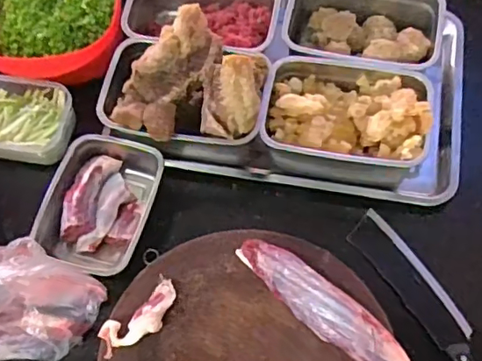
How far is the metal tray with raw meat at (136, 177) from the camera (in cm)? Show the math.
Edge pixels: (128, 139), (73, 265)
Real span ≈ 17.9 cm
Apparent span = sqrt((128 - 73)^2 + (265 - 139)^2) = 137 px
Focal length ≈ 550 px
Distance from the camera = focal length * real span / apparent span = 550 * 17.9 / 137 = 71.9 cm
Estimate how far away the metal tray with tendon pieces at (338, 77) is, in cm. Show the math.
Edge pixels: (257, 123), (438, 123)
Real span ≈ 23.9 cm
Apparent span = 438 - 257 = 181 px
Distance from the camera = focal length * real span / apparent span = 550 * 23.9 / 181 = 72.6 cm
